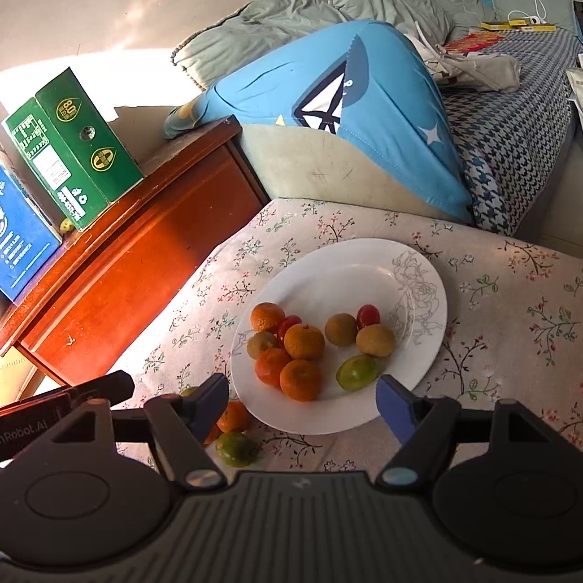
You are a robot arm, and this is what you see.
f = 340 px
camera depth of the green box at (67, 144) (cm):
30.3
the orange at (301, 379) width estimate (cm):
3.1
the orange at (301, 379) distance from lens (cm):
24.3
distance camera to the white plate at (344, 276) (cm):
33.0
